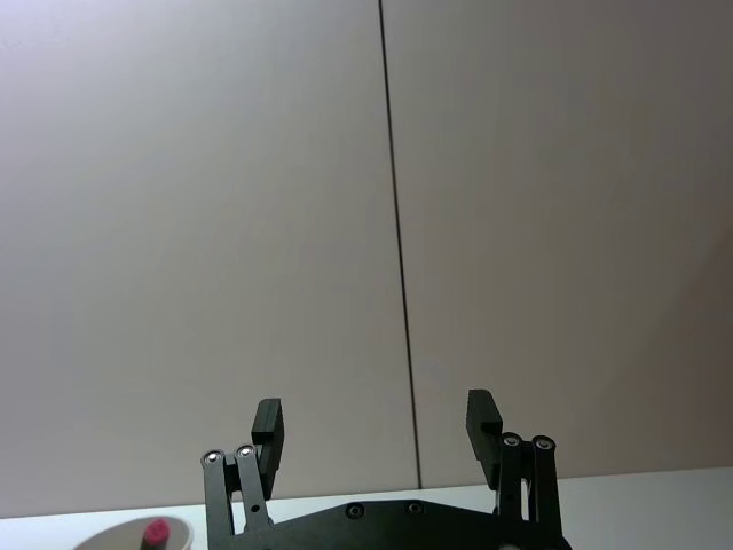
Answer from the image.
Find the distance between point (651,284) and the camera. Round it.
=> Around 51 cm.
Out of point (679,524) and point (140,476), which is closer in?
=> Point (679,524).
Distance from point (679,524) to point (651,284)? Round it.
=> Around 25 cm.
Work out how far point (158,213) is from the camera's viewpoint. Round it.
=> Around 54 cm.
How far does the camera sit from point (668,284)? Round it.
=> Around 51 cm.
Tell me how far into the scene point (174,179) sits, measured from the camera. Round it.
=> Around 53 cm.
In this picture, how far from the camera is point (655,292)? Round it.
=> Around 51 cm.
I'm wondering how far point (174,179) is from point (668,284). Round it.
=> Around 59 cm.
